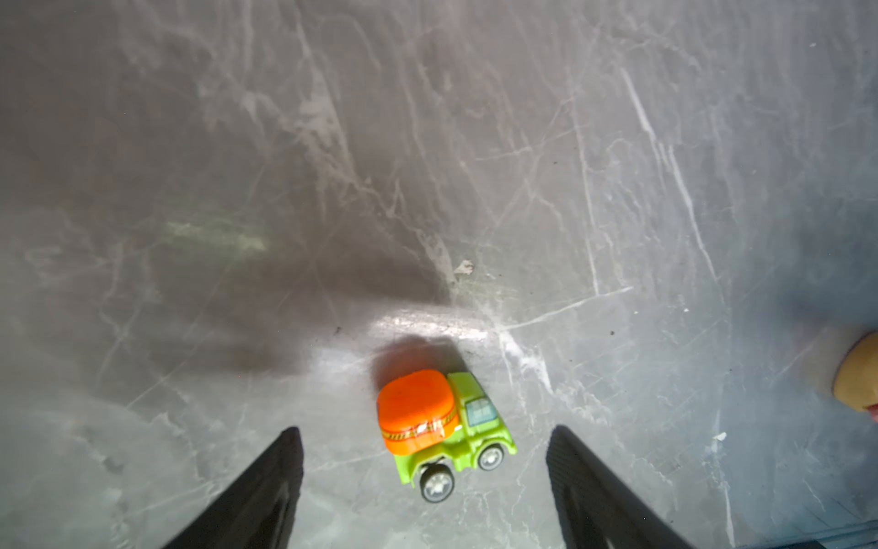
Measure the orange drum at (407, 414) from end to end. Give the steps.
Physical size ≈ 2.8 cm
Endpoints: (379, 424), (454, 399)
Apparent size = √((454 - 379)² + (424 - 399)²) = 79 px
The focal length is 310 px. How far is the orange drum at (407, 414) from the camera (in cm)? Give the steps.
Depth = focal length · physical size / apparent size = 310 · 2.8 / 79 = 11.0 cm
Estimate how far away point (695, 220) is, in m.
0.15
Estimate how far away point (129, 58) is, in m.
0.08
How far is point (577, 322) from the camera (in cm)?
14.9
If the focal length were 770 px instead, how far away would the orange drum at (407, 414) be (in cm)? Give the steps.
Depth = focal length · physical size / apparent size = 770 · 2.8 / 79 = 27.3 cm
